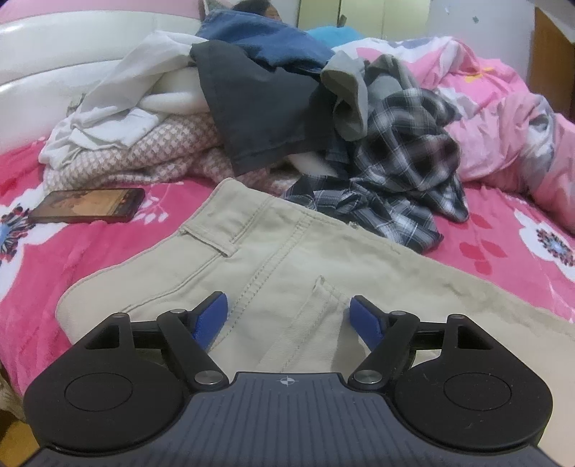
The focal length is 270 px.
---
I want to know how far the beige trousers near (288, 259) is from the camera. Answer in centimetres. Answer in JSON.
{"result_cm": 18.5}

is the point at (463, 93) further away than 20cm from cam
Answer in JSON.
{"result": true}

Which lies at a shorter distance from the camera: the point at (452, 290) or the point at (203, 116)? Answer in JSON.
{"result": "point at (452, 290)"}

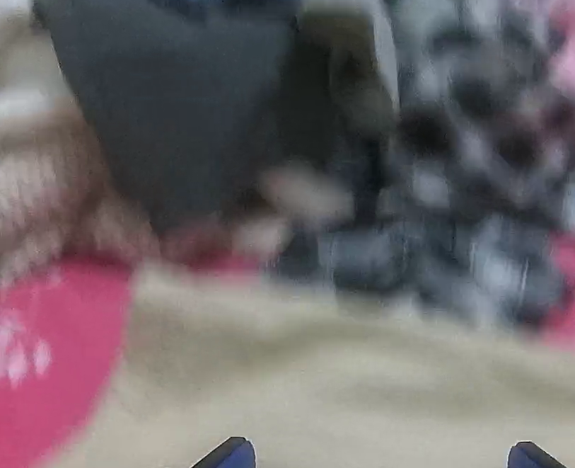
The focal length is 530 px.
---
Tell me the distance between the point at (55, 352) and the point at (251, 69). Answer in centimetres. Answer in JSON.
{"result_cm": 20.7}

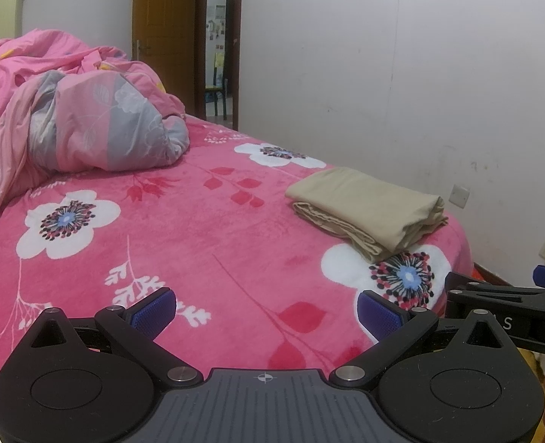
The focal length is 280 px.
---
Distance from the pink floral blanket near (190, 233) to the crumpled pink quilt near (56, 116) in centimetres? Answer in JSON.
{"result_cm": 48.6}

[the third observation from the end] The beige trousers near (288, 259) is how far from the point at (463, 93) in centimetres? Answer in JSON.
{"result_cm": 76.6}

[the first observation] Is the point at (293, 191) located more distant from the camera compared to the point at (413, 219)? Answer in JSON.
{"result": false}

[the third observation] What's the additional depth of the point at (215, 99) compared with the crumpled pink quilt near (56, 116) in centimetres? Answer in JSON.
{"result_cm": 231.0}

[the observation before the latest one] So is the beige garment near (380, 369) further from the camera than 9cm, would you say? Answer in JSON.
{"result": true}

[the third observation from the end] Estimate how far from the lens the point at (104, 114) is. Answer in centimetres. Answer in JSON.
{"result_cm": 32.1}

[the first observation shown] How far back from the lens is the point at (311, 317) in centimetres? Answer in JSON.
{"result_cm": 15.0}

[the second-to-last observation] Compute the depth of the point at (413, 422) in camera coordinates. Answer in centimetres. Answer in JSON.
{"result_cm": 17.5}

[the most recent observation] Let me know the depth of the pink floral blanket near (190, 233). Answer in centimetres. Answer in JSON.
{"result_cm": 45.4}

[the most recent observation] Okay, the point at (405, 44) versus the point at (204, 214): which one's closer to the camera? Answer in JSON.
{"result": "point at (204, 214)"}

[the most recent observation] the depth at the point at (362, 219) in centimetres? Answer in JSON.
{"result_cm": 43.2}

